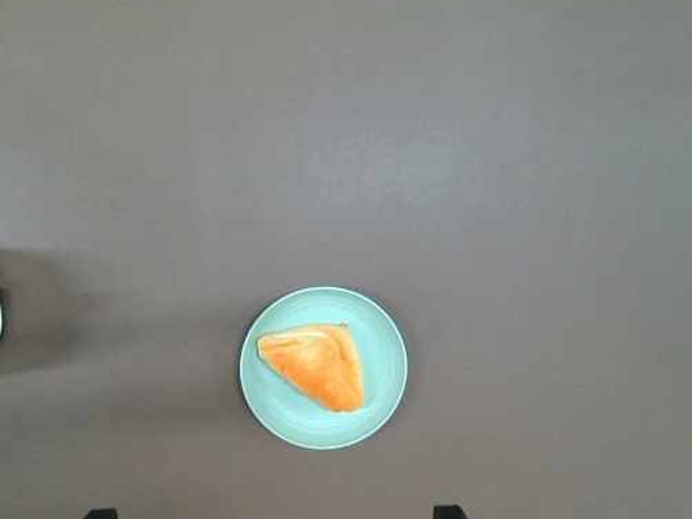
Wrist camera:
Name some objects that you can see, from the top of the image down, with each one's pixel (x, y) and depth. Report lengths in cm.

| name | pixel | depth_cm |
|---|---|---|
| orange toast triangle | [323, 362] | 61.8 |
| light green plate | [286, 413] | 65.3 |

